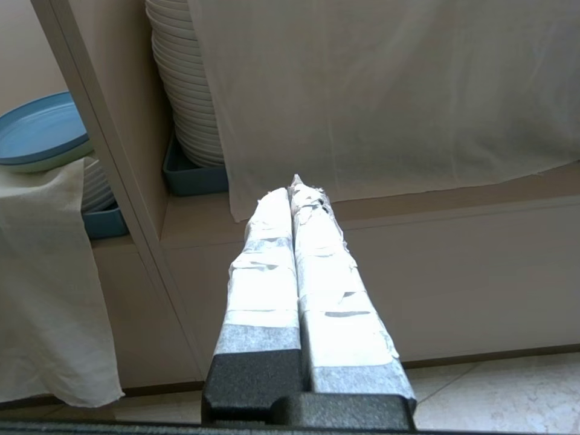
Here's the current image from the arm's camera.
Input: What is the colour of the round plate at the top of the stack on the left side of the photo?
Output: Blue
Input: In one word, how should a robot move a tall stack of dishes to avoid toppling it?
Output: Slowly
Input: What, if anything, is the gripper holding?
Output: The gripper is not holding anything.
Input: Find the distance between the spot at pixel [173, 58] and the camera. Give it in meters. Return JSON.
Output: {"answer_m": 0.446}
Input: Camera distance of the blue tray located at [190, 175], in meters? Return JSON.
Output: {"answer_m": 0.507}
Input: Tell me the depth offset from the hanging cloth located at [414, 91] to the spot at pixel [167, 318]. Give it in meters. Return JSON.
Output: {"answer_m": 0.086}
